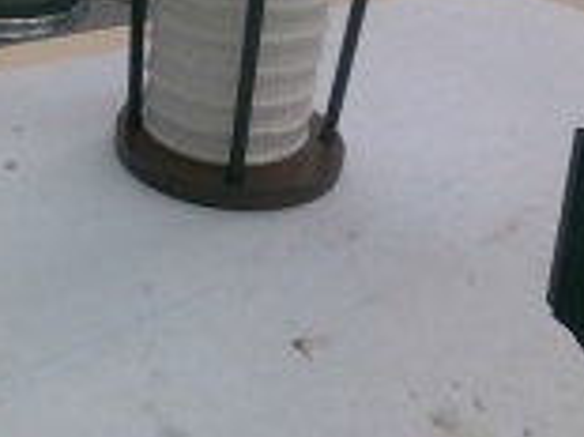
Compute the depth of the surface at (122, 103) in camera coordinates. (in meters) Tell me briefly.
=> From the viewpoint of this photo, the surface at (122, 103) is 0.416 m away.
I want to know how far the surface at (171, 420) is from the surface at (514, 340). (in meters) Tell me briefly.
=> As the crow flies, the surface at (171, 420) to the surface at (514, 340) is 0.130 m.
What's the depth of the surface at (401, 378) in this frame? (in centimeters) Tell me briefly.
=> The distance between the lens and the surface at (401, 378) is 27.8 cm.
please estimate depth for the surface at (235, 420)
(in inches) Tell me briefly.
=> From the viewpoint of this photo, the surface at (235, 420) is 9.7 in away.
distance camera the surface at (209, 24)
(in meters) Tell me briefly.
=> From the lens, the surface at (209, 24) is about 0.321 m away.
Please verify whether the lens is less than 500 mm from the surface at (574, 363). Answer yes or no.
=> Yes.
